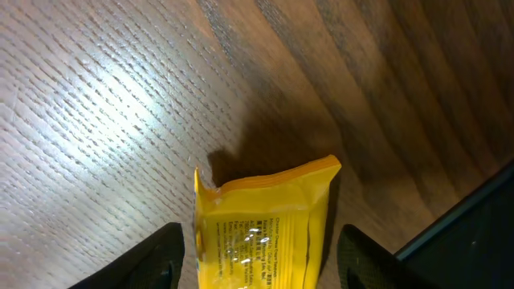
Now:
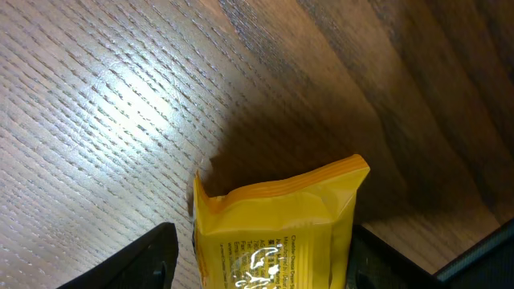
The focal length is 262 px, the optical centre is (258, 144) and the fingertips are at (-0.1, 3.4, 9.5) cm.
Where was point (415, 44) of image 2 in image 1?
[366, 70]
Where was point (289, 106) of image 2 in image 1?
[265, 115]
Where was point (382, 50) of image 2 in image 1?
[341, 74]
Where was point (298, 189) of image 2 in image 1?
[282, 182]
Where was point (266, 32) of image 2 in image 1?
[248, 53]
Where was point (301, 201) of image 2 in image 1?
[285, 191]
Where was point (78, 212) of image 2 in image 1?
[71, 202]
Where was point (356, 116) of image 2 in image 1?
[319, 124]
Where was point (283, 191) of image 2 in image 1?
[270, 183]
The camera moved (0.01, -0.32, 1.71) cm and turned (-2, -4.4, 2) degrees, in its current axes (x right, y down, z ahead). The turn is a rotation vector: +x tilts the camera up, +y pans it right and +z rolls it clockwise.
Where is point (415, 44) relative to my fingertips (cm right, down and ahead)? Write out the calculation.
Match in image 1: (366, 70)
Lens distortion: small
With the camera's turn undone = (366, 70) rotated by (2, 4.4, -2) degrees = (389, 53)
Shift in x = 389 - 415 = -26 px
Pixels from centre = 389 - 258 = 131 px
Depth = (focal length * move right - pixels from centre * move ahead) / shift = (262 * 0.01 - 131 * 1.71) / (-26) = (2.62 - 224.01) / (-26) = -221.39 / (-26) = 8.5 cm
Right of the camera = (x - centre x) * depth / focal length = (415 - 258) * 8.5 / 262 = 5.1 cm
Down from the camera = (y - centre y) * depth / focal length = (44 - 144) * 8.5 / 262 = -3.2 cm
Offset = (right, down, depth) - fingertips = (5.1, -3.2, 8.5) - (-0.1, 3.4, 9.5) = (5.2, -6.6, -1.0) cm
Between the fingers? no
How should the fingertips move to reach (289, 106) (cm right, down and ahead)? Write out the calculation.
Match in image 1: (265, 115)
Lens distortion: small
With the camera's turn undone = (265, 115) rotated by (2, 4.4, -2) degrees = (284, 105)
Shift in x = 284 - 289 = -5 px, too small to triangulate
Depth by eye ~ 8.9 cm
Right of the camera = (x - centre x) * depth / focal length = (289 - 258) * 8.9 / 262 = 1.1 cm
Down from the camera = (y - centre y) * depth / focal length = (106 - 144) * 8.9 / 262 = -1.3 cm
Offset = (right, down, depth) - fingertips = (1.1, -1.3, 8.9) - (-0.1, 3.4, 9.5) = (1.2, -4.7, -0.6) cm
Between the fingers? no
